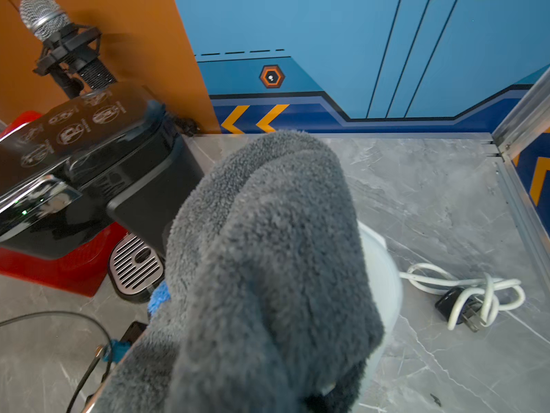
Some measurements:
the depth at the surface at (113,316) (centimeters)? 36.3 cm
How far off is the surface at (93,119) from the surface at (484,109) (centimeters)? 61.7 cm
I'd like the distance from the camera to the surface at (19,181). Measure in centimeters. 17.9 cm
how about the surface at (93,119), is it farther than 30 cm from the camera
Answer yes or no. No
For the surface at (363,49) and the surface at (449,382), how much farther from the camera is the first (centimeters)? 8.4 cm
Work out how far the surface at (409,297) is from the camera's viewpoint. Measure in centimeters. 33.5 cm
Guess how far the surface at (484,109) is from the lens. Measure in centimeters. 44.3 cm
